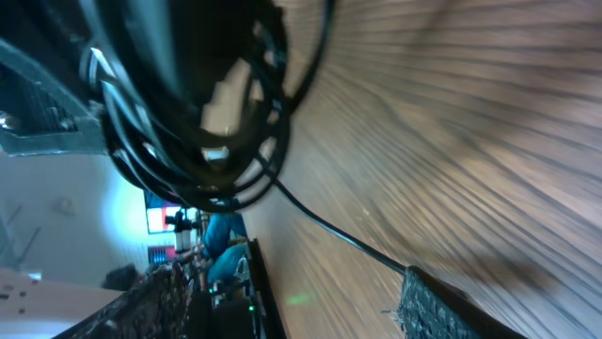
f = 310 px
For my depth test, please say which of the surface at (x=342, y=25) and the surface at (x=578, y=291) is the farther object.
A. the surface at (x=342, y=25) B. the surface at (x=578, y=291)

A. the surface at (x=342, y=25)

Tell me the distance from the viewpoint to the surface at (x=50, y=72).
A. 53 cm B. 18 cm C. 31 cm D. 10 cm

D. 10 cm

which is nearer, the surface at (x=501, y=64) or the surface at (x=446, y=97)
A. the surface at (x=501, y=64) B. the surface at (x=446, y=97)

A. the surface at (x=501, y=64)

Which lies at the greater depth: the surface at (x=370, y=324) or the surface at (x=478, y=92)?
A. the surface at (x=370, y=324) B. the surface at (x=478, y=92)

A. the surface at (x=370, y=324)

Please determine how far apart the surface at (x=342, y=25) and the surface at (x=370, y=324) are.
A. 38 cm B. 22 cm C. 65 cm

B. 22 cm

